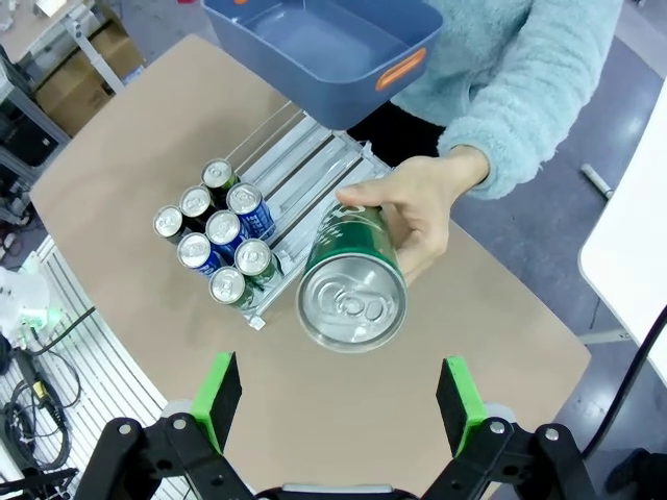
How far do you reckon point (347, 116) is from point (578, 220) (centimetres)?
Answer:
Just about 170.1 centimetres.
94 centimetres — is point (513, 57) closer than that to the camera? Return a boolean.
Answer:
true
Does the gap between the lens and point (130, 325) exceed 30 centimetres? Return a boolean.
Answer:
true
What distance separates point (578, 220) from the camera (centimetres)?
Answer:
Somewhere near 159.1 centimetres.
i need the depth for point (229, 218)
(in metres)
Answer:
The depth is 0.530 metres.
